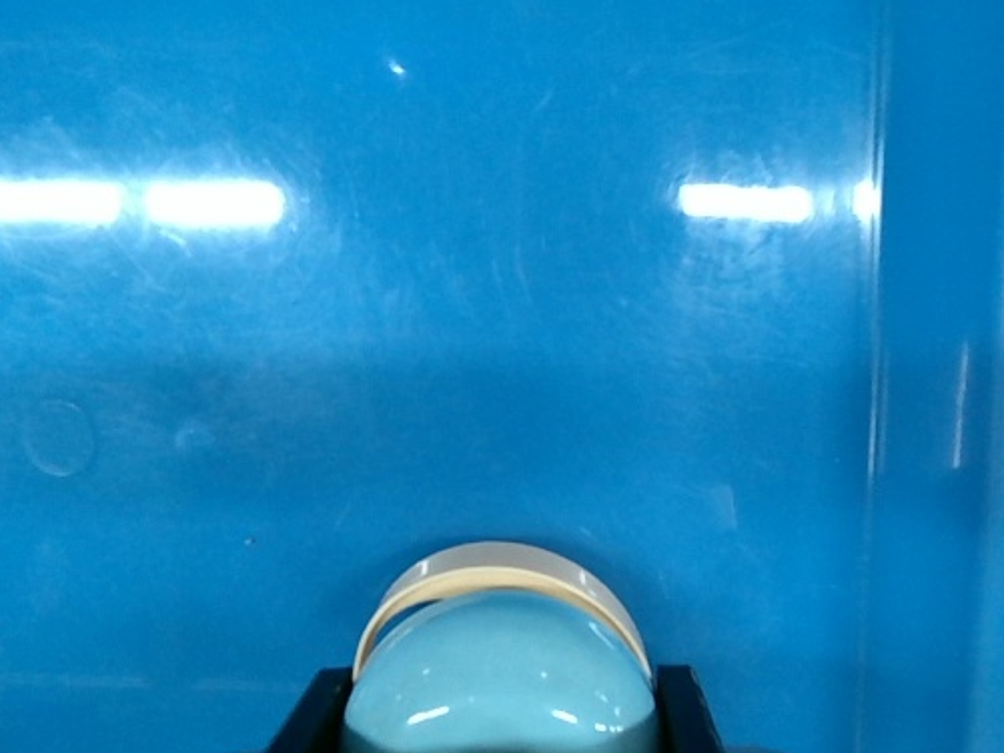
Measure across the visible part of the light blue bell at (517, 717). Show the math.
Physical span ≈ 5.2 cm
Opposite edges: (345, 717), (658, 717)
Span in the image = 658 − 345 = 313 px
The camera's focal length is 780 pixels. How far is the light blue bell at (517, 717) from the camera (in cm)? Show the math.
Distance = focal length × physical span / span in the image = 780 × 5.2 / 313 = 13.0 cm
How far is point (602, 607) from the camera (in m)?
0.143
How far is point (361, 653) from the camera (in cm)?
14.3
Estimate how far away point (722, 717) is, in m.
0.170
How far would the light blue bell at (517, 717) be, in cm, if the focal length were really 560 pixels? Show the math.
Distance = focal length × physical span / span in the image = 560 × 5.2 / 313 = 9.3 cm
